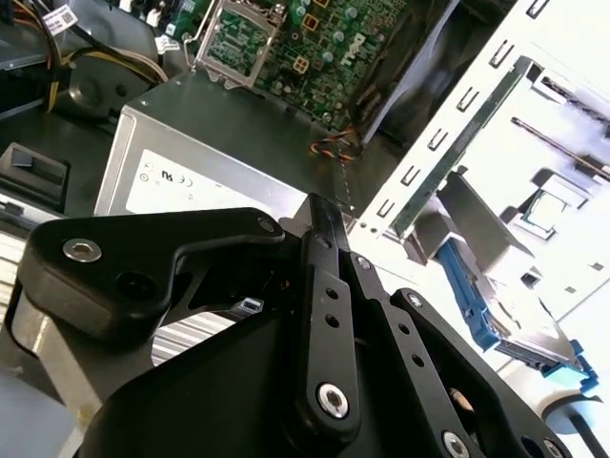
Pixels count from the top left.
quick q: the spot at pixel (524, 429) farther from cam than the spot at pixel (233, 146)?
Nope.
Depth check: which is nearer the camera, the spot at pixel (104, 106) or the spot at pixel (396, 344)?
The spot at pixel (396, 344).
Checking: how far is the spot at pixel (353, 62) from my camera right now?
31.2 centimetres.
Quick one: depth of the spot at pixel (222, 143)?
21.6 centimetres.
Quick one: depth of the spot at pixel (227, 86)?
29.7 centimetres.
So how far is the spot at pixel (396, 344) from the spot at pixel (233, 146)?
16.8 centimetres.
